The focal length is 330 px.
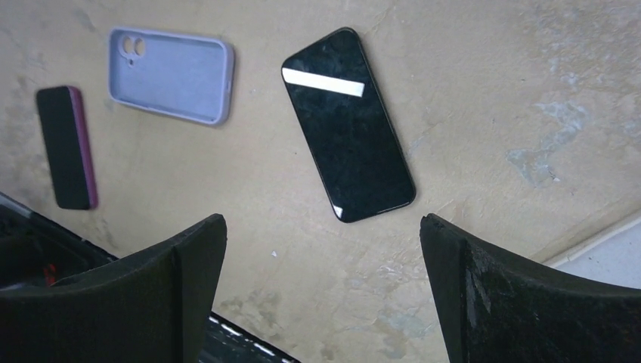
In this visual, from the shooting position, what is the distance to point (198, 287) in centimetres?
11.6

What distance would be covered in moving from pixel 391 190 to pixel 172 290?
0.19 metres

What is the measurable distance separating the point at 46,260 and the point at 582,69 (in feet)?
1.97

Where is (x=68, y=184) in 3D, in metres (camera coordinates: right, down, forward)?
(-0.316, -0.003, 0.397)

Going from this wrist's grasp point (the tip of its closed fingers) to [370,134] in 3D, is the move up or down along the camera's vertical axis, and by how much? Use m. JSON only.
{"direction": "up", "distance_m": 0.056}

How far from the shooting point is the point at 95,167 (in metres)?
0.39

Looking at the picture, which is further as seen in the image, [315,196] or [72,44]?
[72,44]

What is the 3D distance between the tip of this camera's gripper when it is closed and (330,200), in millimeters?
130

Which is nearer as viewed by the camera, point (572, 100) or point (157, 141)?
point (572, 100)

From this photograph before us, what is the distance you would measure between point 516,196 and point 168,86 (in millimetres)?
328

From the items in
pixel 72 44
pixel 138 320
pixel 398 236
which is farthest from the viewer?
pixel 72 44

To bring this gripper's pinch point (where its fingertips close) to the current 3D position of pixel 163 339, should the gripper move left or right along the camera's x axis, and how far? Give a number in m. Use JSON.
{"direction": "left", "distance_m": 0.044}

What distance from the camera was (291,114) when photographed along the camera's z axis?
11.30 inches

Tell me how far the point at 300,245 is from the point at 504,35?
230 millimetres

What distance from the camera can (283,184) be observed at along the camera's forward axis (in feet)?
0.99

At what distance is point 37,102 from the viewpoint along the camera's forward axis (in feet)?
1.28

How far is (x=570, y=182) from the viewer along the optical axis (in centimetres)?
22.1

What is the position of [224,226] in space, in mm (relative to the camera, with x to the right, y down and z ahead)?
(-46, 18, 149)

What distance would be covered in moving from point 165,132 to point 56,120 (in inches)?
6.32

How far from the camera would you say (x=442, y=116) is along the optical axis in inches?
9.61

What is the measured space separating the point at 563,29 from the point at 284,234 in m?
0.26

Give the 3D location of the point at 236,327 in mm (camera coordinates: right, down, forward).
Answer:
(-96, 149, 347)

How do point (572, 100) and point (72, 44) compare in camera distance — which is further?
point (72, 44)

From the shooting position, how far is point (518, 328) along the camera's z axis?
0.07m

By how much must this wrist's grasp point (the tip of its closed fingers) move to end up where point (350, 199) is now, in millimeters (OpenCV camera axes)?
(21, -5, 124)

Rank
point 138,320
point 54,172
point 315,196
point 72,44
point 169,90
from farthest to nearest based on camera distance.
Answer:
point 54,172
point 72,44
point 169,90
point 315,196
point 138,320

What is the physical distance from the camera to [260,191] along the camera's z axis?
310mm
